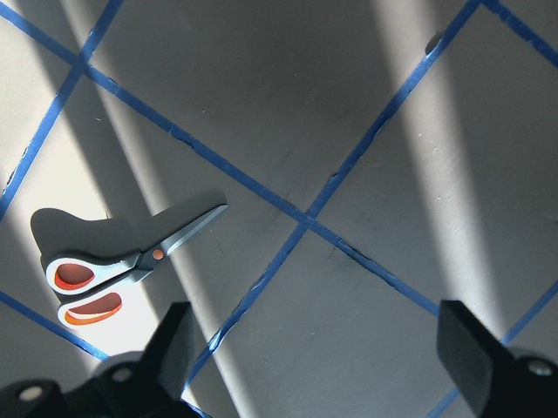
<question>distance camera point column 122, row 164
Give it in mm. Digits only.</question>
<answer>367</answer>
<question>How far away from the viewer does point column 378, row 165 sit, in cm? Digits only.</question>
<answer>36.3</answer>
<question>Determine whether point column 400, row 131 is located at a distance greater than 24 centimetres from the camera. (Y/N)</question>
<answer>Y</answer>
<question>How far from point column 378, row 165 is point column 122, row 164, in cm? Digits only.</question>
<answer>23.0</answer>
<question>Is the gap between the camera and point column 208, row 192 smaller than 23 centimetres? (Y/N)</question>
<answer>N</answer>
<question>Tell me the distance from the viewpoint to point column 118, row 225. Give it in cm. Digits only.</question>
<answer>38.1</answer>
